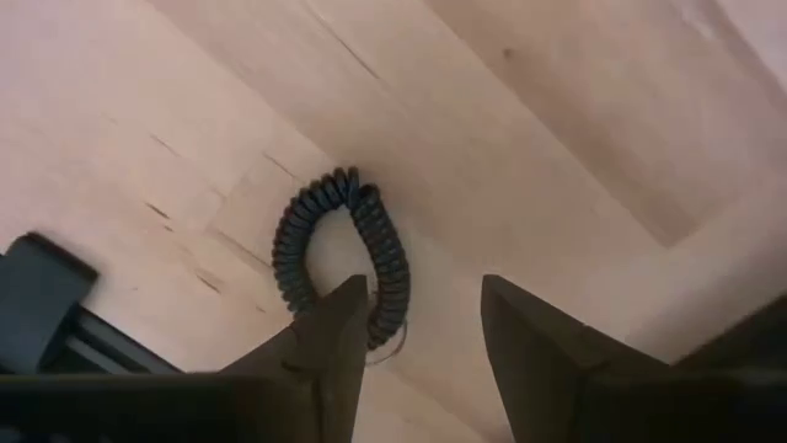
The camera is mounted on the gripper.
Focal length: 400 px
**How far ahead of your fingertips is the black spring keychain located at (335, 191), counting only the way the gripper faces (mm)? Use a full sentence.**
Ignoring sideways offset, the black spring keychain located at (335, 191) is ahead of the fingertips along the gripper's axis by 14 millimetres.

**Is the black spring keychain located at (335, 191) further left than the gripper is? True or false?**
true

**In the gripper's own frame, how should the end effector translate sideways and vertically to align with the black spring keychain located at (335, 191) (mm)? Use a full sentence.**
The alignment correction needed for the black spring keychain located at (335, 191) in the gripper's frame is 26 millimetres left and 25 millimetres up.

